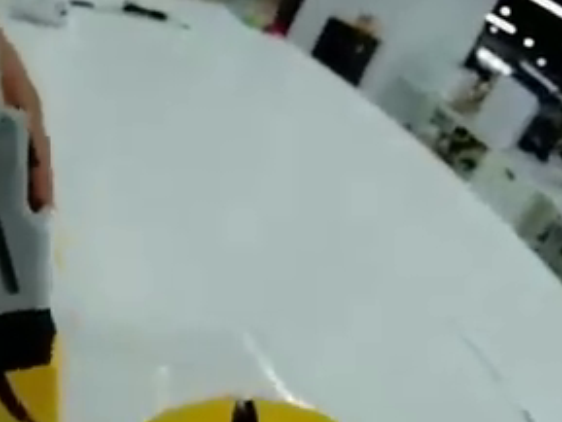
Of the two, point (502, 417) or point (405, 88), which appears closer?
point (502, 417)

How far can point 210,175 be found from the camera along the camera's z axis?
490mm

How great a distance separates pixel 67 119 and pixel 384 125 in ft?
2.876

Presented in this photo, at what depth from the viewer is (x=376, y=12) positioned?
242.4 cm

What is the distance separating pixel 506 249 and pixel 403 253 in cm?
41.8

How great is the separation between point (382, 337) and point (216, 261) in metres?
0.186

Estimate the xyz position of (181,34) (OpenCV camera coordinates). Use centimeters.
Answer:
(-24.5, -45.0, 95.3)

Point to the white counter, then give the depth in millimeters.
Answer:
[354, 226], 559 millimeters

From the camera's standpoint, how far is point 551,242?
335.1 cm

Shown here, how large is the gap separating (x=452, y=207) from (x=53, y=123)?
76.8 centimetres

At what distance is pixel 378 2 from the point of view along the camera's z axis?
7.879 ft

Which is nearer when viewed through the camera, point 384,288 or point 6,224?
point 6,224

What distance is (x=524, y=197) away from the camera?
6.677 ft

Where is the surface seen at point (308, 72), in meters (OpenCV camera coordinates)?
(0.089, -0.420, 1.208)

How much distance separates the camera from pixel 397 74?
2580mm

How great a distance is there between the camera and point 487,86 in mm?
2300

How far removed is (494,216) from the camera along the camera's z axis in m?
0.969
